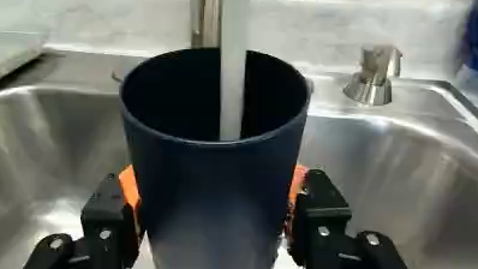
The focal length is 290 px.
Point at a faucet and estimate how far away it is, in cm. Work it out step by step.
Position in the image: (370, 88)
Edge pixels: (364, 104), (383, 45)
Size in the image = sqrt((383 - 364)**2 + (104 - 45)**2) = 62 px
Physical size ~ 6.6 cm
Distance from the camera = focal length * physical size / size in the image = 290 * 6.6 / 62 = 30.9 cm
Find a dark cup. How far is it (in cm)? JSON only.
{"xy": [174, 85], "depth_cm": 14.1}
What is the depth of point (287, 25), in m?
0.399
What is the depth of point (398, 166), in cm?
29.8
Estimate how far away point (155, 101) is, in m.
0.136
